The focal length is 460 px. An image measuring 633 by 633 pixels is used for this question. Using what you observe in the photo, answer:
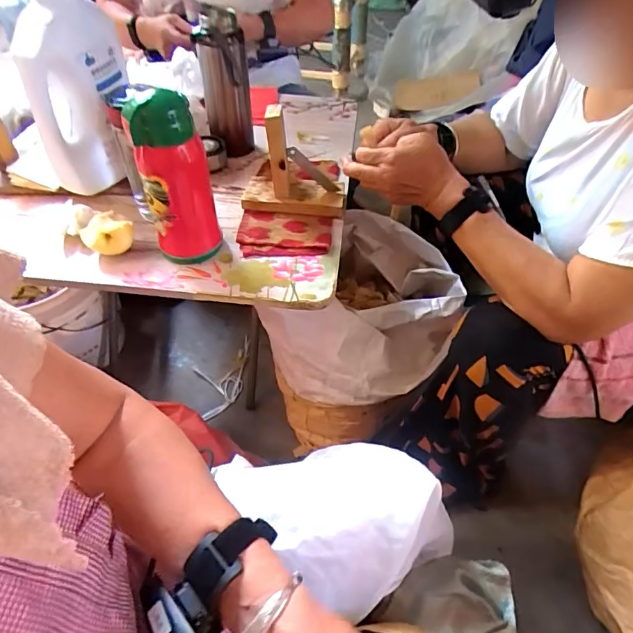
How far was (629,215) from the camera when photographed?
1.559ft

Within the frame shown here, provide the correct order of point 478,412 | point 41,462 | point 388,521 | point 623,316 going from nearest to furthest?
point 41,462
point 388,521
point 623,316
point 478,412

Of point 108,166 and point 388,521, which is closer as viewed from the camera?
point 388,521

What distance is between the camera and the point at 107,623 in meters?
0.28

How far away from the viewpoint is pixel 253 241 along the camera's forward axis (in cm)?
63.2

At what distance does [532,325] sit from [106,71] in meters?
0.65

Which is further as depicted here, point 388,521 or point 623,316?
point 623,316

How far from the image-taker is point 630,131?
52.5 centimetres

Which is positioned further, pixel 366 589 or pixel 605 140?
pixel 605 140

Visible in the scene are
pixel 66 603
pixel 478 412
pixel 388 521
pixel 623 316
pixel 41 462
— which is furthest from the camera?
pixel 478 412

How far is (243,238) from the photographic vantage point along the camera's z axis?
0.63m

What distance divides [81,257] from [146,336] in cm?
57.9

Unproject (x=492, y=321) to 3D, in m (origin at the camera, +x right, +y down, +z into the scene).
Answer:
(0.229, 0.006, 0.597)

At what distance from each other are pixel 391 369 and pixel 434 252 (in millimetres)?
255

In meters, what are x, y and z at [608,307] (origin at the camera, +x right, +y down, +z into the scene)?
(0.320, -0.010, 0.504)

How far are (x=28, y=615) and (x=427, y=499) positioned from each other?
0.32 meters

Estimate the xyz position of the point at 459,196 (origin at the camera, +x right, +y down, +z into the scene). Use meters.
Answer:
(0.175, -0.147, 0.563)

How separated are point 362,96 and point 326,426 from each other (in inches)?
64.75

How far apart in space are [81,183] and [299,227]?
32.3cm

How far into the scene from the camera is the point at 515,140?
2.591 feet

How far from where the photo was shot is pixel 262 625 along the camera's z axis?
289 mm

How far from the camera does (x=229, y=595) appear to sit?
0.30 metres

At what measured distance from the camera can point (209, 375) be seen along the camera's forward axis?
3.467ft
